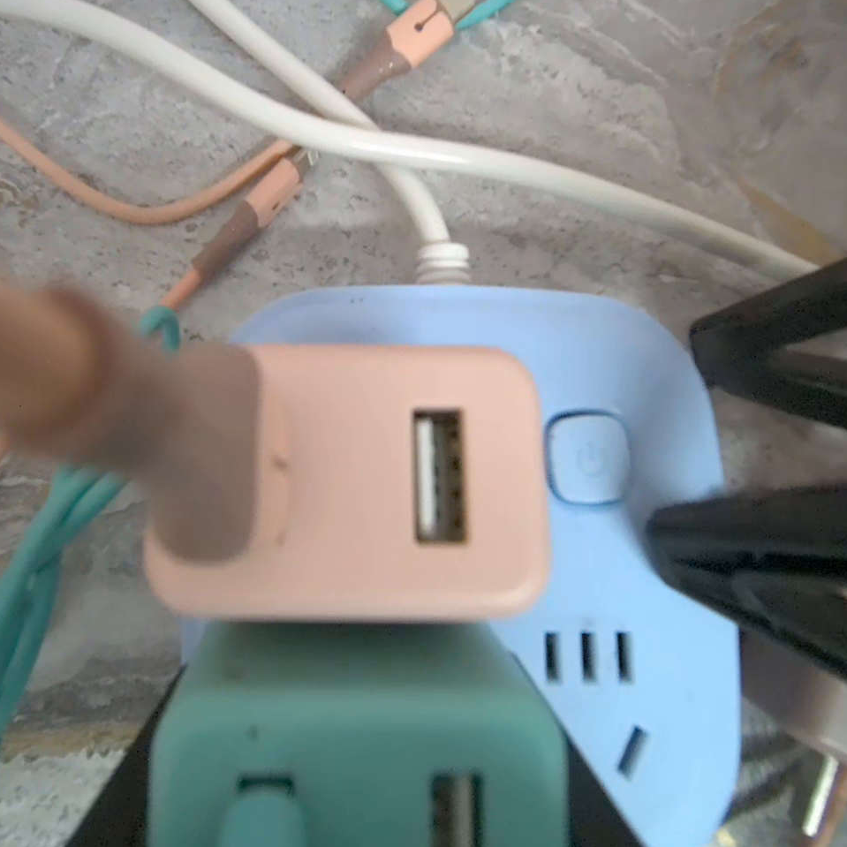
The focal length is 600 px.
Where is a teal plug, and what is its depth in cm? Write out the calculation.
Position in the image: (348, 744)
Edge pixels: (153, 744), (563, 744)
Size in the image = 563 − 153 = 410 px
Real size ≈ 3.9 cm
Depth = focal length × real size ÷ size in the image = 600 × 3.9 ÷ 410 = 5.7 cm
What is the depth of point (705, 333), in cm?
12.4
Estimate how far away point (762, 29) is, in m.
0.156
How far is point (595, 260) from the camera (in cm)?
14.5
